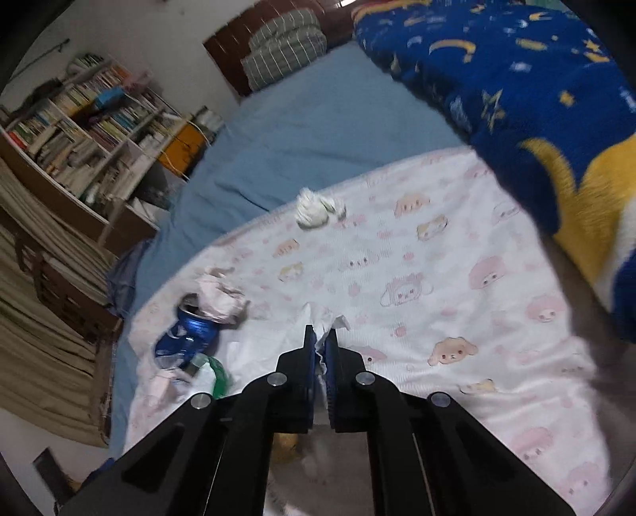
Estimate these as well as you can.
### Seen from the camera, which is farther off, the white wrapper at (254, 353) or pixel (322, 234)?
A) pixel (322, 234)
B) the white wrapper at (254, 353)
A)

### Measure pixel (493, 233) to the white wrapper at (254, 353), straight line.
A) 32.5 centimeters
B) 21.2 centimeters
B)

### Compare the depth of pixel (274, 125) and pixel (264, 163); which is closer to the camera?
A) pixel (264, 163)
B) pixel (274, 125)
A)

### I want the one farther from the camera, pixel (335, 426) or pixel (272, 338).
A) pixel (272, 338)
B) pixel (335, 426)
A)

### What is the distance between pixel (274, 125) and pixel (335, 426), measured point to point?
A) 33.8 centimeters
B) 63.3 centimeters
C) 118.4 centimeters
B)

